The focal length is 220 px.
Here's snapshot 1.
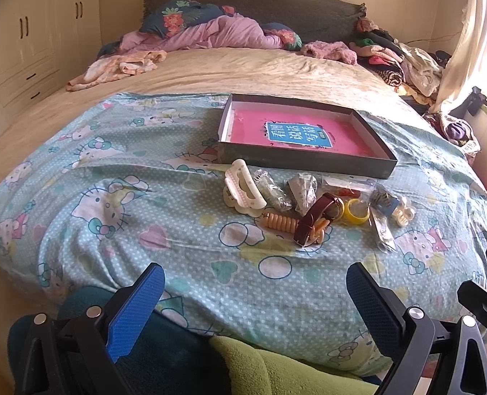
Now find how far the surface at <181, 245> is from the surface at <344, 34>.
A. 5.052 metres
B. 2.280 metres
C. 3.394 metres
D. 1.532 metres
B
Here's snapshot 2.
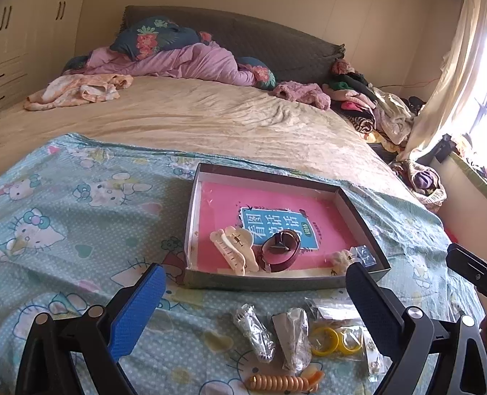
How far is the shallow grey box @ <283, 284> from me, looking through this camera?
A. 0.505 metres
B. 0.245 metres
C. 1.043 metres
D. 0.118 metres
B
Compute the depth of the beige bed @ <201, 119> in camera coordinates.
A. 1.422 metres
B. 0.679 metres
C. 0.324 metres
B
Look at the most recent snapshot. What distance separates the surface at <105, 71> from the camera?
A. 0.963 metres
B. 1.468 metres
A
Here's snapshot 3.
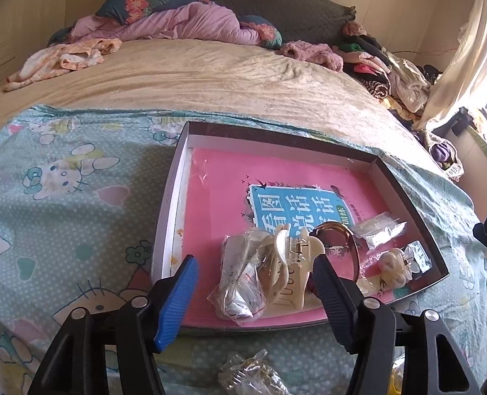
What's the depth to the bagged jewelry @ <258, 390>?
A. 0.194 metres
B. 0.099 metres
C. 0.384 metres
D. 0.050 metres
B
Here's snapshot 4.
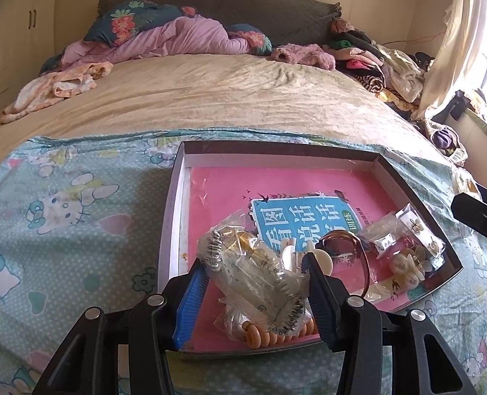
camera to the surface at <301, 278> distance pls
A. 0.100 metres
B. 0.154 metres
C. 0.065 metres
A
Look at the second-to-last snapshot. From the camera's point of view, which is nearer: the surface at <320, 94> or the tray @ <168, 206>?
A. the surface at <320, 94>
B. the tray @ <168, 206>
B
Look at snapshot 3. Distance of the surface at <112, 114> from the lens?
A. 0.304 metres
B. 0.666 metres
A
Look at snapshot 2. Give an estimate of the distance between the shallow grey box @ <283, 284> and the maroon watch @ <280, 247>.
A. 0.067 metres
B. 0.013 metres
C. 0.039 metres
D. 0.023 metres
A
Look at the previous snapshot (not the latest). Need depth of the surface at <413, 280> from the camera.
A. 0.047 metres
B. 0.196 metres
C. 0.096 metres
B
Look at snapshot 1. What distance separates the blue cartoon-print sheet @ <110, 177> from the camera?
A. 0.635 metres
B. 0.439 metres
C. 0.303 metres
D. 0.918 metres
C
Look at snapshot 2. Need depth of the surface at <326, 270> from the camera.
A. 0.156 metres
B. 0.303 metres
B
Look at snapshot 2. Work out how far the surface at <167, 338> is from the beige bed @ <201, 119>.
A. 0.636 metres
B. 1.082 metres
A
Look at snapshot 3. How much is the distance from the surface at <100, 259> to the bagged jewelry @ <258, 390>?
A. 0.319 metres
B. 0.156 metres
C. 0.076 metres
B
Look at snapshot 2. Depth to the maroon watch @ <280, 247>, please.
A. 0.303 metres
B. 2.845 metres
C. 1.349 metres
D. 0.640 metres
A
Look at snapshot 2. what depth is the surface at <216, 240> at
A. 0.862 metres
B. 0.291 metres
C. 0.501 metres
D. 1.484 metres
B
